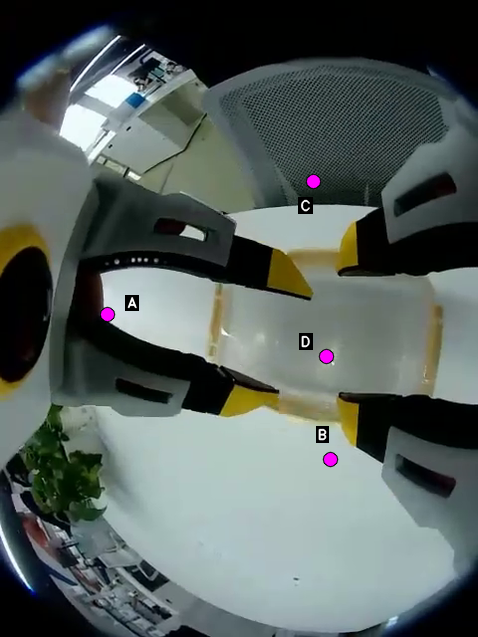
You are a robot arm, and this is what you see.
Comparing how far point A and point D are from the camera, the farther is point A.
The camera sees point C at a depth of 24 cm.
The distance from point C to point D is 24 cm.
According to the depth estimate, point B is 18 cm from the camera.
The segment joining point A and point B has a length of 53 cm.
